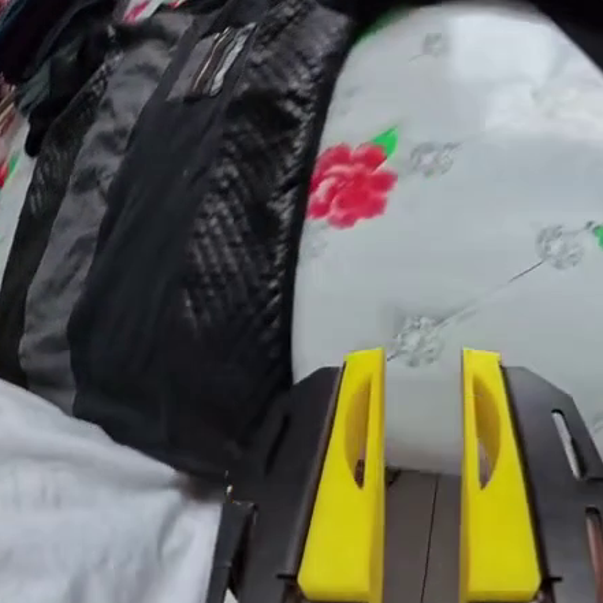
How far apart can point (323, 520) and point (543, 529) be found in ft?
0.138

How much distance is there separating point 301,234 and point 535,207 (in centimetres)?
17.7

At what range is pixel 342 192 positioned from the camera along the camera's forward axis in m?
0.303

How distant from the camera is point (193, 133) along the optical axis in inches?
15.57

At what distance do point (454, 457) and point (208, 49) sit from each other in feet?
1.704

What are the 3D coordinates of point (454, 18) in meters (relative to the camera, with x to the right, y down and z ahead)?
(0.129, -0.289, 0.312)

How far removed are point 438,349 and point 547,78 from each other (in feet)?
0.831

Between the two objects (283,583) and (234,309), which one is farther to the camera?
(234,309)

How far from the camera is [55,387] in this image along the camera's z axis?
427mm

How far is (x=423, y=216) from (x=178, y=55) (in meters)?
0.430

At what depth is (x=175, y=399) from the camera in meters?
0.330

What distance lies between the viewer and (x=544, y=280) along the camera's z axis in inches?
8.56

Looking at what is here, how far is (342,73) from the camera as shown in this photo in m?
0.344

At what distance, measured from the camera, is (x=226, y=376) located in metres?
0.304

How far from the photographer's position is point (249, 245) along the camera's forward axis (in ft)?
1.043

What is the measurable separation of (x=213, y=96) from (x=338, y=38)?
0.143m

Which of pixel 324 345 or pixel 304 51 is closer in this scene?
pixel 324 345

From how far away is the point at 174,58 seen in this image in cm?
47.5

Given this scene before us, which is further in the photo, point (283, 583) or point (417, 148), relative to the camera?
point (417, 148)

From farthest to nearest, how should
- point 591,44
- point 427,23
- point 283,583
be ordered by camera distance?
point 427,23
point 591,44
point 283,583

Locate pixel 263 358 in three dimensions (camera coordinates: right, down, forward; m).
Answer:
(-0.030, 0.042, 0.292)

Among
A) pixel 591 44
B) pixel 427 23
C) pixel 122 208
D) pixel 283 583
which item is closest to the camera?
pixel 283 583

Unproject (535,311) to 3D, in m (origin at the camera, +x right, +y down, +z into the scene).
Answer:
(0.147, 0.002, 0.215)
